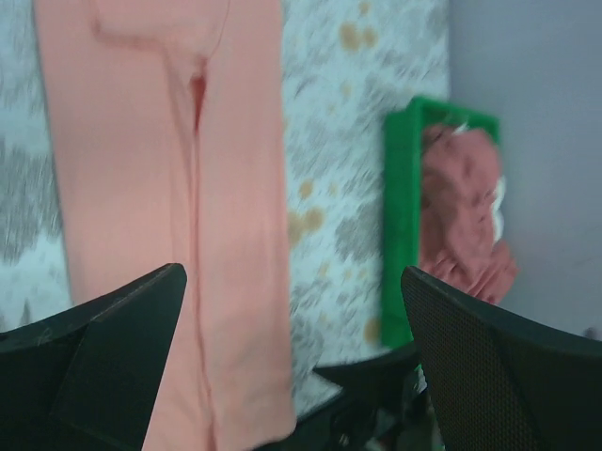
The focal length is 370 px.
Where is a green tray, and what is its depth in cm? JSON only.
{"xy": [404, 126], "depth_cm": 49.3}
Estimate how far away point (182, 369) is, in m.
0.358
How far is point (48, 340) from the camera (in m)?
0.073
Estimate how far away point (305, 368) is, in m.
0.461
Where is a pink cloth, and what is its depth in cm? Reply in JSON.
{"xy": [164, 88], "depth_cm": 33.2}
